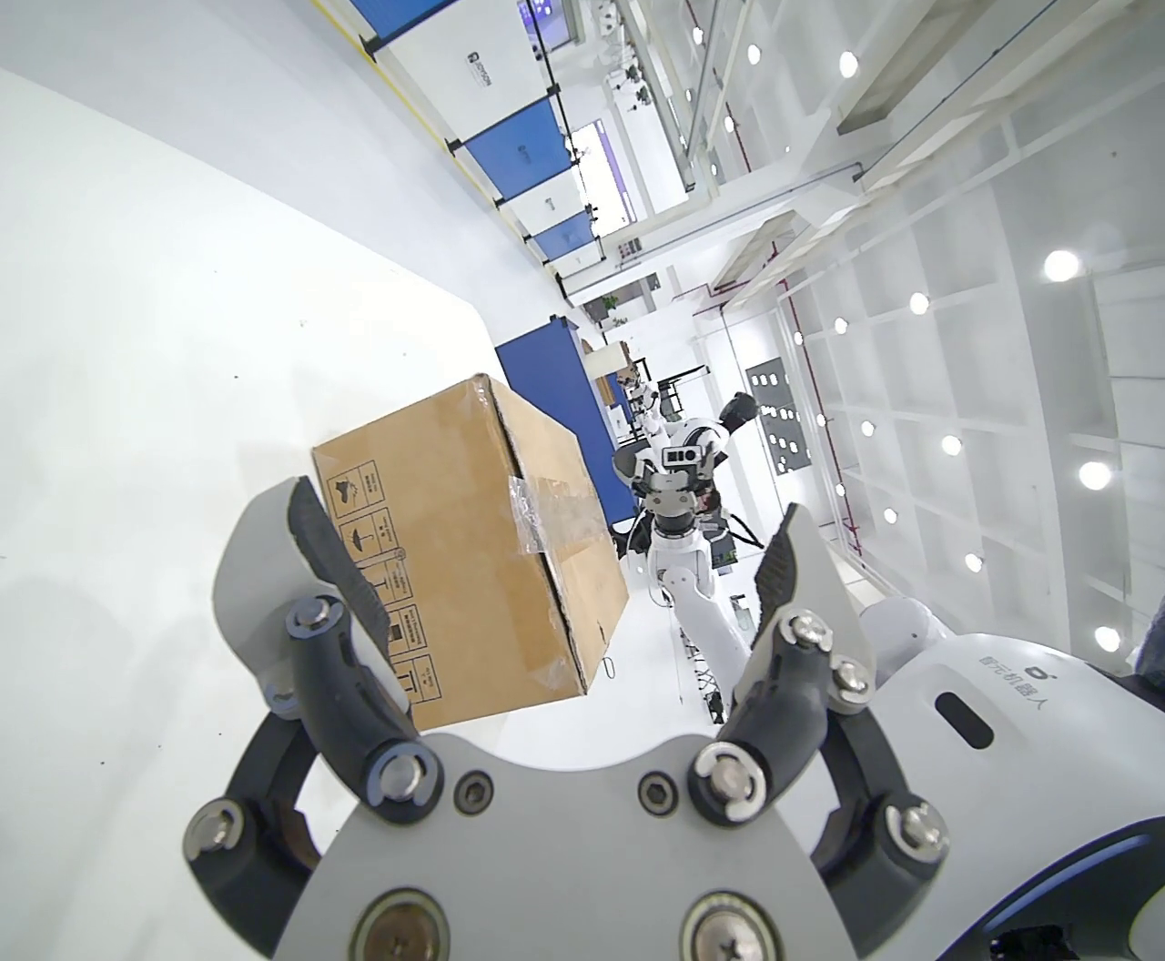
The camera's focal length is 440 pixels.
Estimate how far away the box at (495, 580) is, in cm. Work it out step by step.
Physical size ≈ 23.4 cm
Endpoints: (421, 401), (545, 701)
Size in the image = √((545 - 421)² + (701 - 401)²) = 325 px
Distance = focal length × physical size / size in the image = 440 × 23.4 / 325 = 31.7 cm
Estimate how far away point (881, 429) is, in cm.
597.1
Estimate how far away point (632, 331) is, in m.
7.346
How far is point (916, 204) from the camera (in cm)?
405.0
